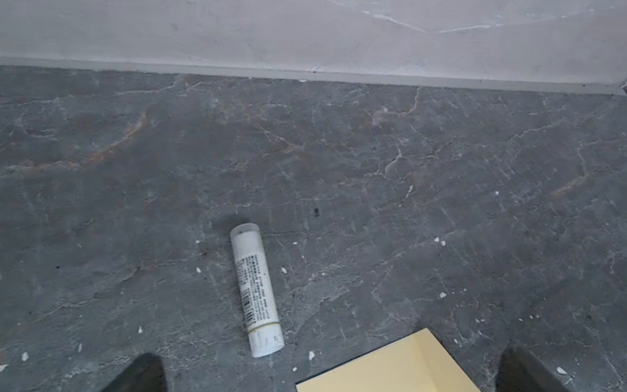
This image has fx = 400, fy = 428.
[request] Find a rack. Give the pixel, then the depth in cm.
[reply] I can't answer that: there isn't a rack in the photo.
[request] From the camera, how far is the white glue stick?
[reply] 33.2 cm
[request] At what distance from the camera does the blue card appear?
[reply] I can't see the blue card here.
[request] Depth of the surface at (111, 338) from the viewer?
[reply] 32.0 cm
